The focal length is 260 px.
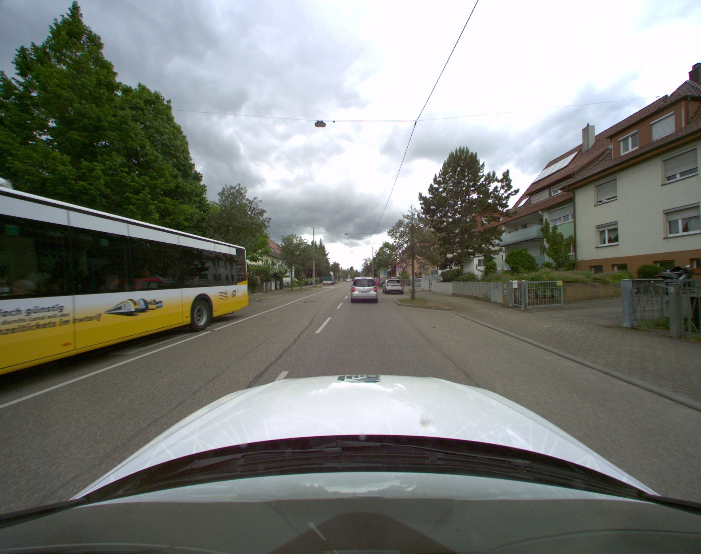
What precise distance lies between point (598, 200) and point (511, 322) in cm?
1658

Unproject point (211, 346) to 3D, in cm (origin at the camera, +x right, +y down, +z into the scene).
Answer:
(-338, 165, 619)

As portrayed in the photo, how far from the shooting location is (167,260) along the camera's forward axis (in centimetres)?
965

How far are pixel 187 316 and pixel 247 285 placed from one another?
389cm

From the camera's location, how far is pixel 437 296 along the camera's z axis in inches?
777

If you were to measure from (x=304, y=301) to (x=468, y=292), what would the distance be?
10716 mm

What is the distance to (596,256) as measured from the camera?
59.8 ft

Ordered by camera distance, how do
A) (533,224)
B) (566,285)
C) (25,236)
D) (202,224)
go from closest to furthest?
(25,236), (566,285), (202,224), (533,224)

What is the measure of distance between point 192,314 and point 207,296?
2.96 feet

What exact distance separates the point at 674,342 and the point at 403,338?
5529 millimetres

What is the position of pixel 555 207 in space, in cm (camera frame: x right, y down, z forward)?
(1765, -593, 2315)

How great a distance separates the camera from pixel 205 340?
6753mm

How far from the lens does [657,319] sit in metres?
6.90

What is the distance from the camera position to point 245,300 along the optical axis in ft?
35.3

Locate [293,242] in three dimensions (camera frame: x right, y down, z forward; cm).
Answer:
(-738, -386, 3116)

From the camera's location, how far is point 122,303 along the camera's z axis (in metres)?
5.27

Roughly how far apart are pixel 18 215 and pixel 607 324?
41.9ft

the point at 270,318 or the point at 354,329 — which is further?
the point at 270,318

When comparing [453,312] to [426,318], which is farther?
[453,312]

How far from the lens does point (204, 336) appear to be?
24.3ft

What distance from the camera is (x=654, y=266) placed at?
13188 mm

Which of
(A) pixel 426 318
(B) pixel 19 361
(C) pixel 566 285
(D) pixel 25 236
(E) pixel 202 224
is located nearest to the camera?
(B) pixel 19 361

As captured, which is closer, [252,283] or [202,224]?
[252,283]
